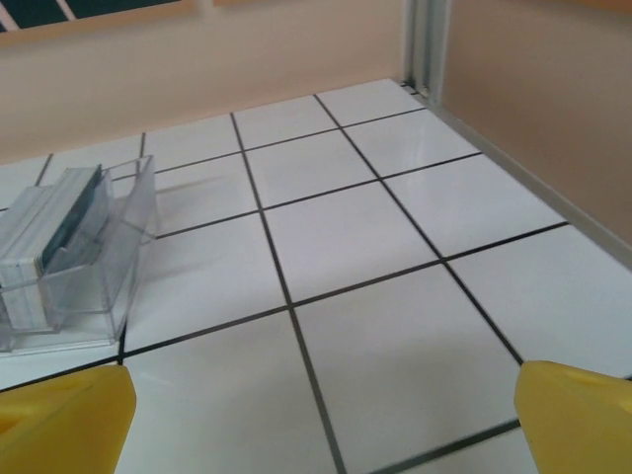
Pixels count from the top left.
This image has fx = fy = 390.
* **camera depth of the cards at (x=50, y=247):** 20.4 centimetres
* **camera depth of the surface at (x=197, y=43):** 42.5 centimetres
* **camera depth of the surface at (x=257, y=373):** 20.3 centimetres
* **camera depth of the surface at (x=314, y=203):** 30.5 centimetres
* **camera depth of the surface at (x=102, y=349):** 22.5 centimetres
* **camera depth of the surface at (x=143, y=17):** 39.8 centimetres
